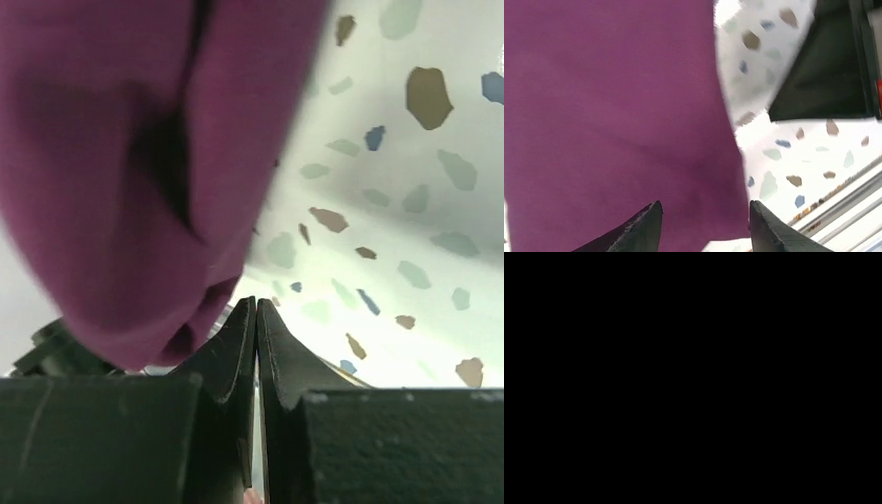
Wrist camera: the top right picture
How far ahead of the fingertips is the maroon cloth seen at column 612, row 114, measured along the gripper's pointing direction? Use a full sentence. The forward offset of the maroon cloth seen at column 612, row 114 from the gripper's fingertips along the gripper's pointing direction is 0.120 meters.
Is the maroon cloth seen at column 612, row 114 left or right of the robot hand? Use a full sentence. Aligning the TCP with the maroon cloth seen at column 612, row 114 requires a shift to the left.
